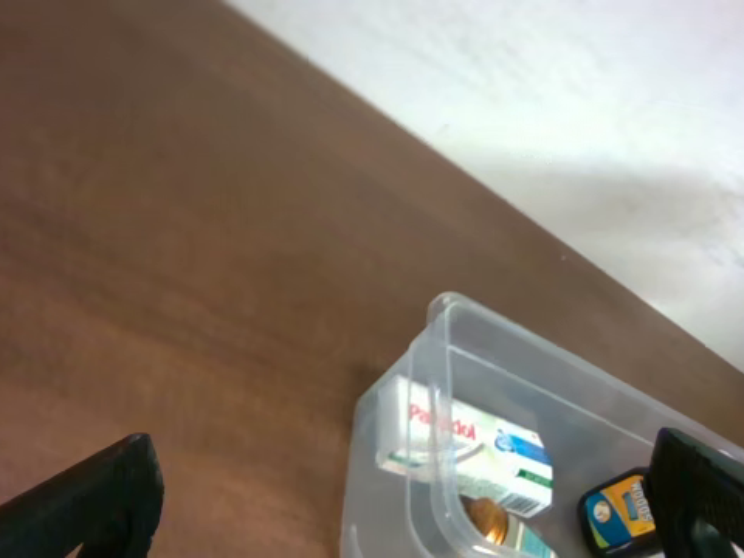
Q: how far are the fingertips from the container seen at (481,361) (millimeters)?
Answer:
212 mm
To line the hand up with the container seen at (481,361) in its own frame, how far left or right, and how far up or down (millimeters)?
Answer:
Right 43 mm, down 105 mm
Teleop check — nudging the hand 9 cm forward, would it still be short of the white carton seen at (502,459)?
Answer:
Yes
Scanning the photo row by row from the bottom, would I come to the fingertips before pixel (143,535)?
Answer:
No
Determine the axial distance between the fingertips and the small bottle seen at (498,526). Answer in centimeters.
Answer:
11.3 cm
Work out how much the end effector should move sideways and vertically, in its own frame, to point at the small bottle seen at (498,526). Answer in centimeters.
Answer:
Right 4.8 cm, down 16.5 cm
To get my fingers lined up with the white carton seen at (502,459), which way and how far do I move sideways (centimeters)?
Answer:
Right 5.8 cm
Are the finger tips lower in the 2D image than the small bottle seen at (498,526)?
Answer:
No
